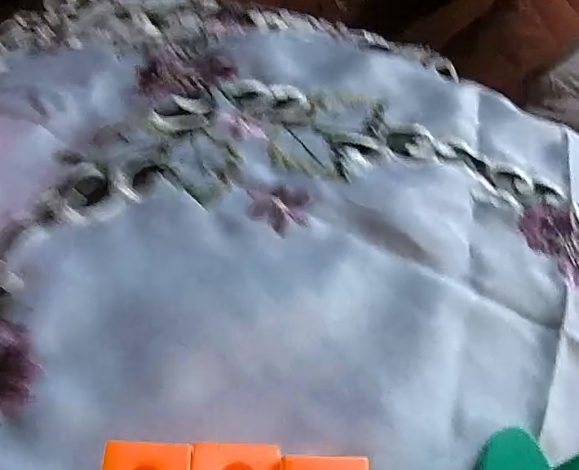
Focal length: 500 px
> Is point (245, 436) nearer the camera than point (196, 24) is? Write 1 for yes and 0 for no.
1
> In this picture, how far from the camera is point (189, 269)? Report lengths in cm.
Approx. 18.1 centimeters.
> Does point (103, 256) appear closer to the camera than point (23, 465) in this picture? Write 1 for yes and 0 for no.
0
> In this image, which is closer: point (471, 20) or point (156, 372)?
Point (156, 372).
